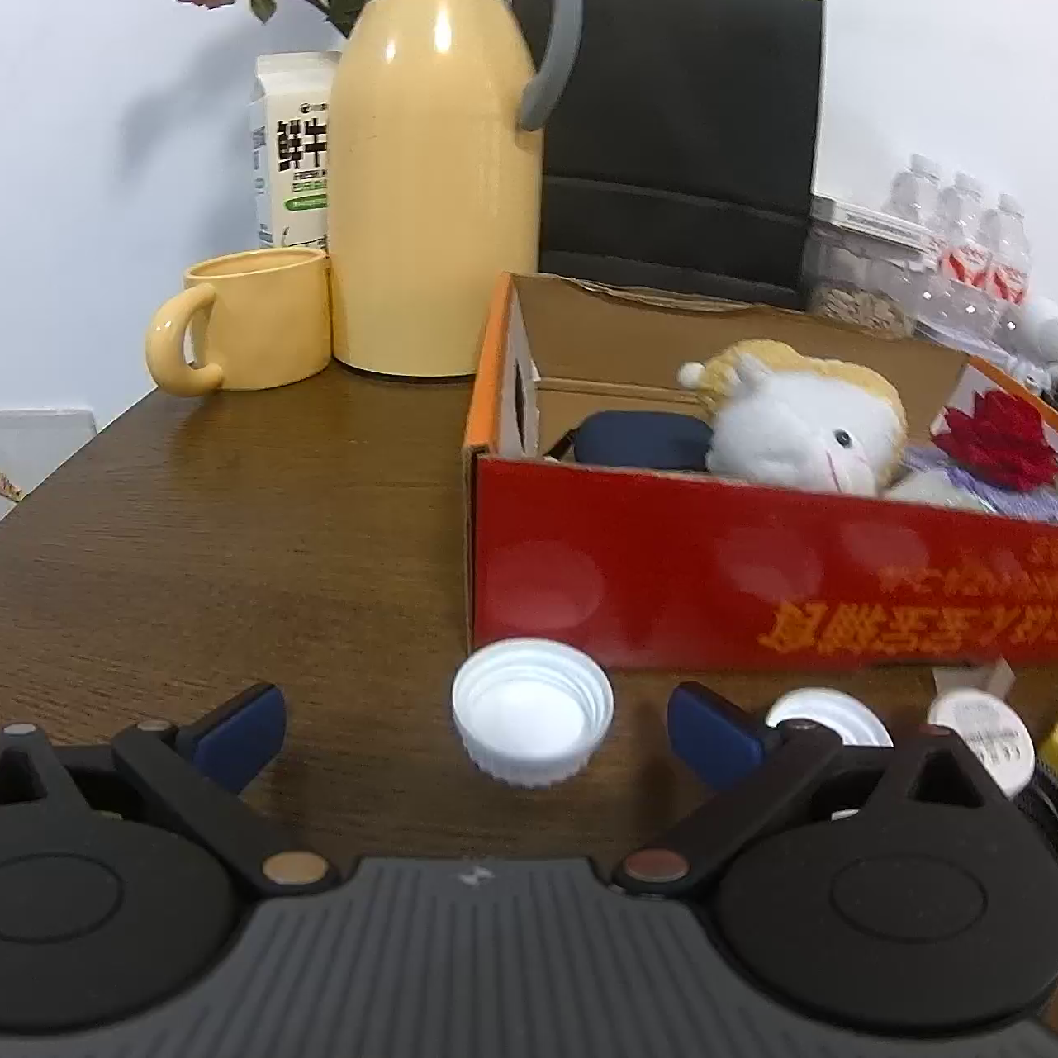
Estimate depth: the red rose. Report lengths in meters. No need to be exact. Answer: Maybe 0.19 metres.
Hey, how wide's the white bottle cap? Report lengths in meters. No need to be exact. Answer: Looks like 0.04 metres.
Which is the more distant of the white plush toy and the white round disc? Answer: That's the white plush toy.
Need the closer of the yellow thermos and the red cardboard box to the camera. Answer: Going with the red cardboard box.
